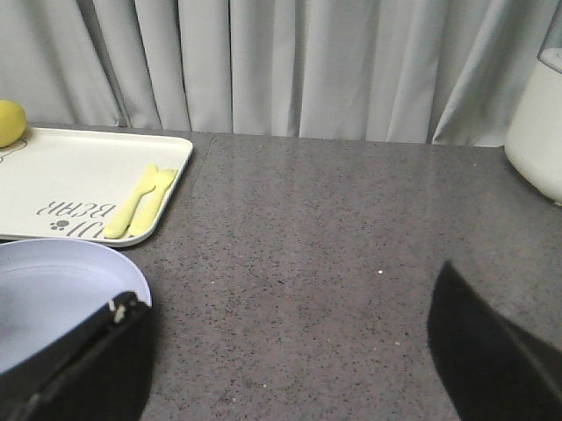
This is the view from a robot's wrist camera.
Prompt: Of the spot at pixel <289, 223> and the spot at pixel <270, 43>, which sits deeper in the scene? Answer in JSON.
Response: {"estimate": "spot at pixel <270, 43>"}

Prompt: Give me the depth of the spot at pixel <494, 114>. [centimeters] Answer in JSON.
Response: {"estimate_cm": 73.0}

Prompt: The spot at pixel <73, 315> from the spot at pixel <270, 43>, distance, in centimeters? Answer in JSON.
Response: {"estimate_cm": 48.1}

Prompt: Report the depth value at the spot at pixel <52, 150>. [centimeters] Answer in JSON.
Response: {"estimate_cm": 64.4}

Prompt: whats closer to the camera the spot at pixel <73, 315> or the spot at pixel <406, 94>
Answer in JSON.
Response: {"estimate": "spot at pixel <73, 315>"}

Prompt: Does the spot at pixel <311, 132> sit beyond the 50 cm mark from the camera? Answer in JSON.
Response: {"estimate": true}

Prompt: In the actual world, the spot at pixel <406, 94> is how far from the spot at pixel <494, 114>, in centimeters? Answer in JSON.
Response: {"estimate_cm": 17.0}

Prompt: How much is the distance from the spot at pixel <311, 132> to the spot at pixel <52, 150>, in centimeters? Answer in JSON.
Response: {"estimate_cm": 40.4}

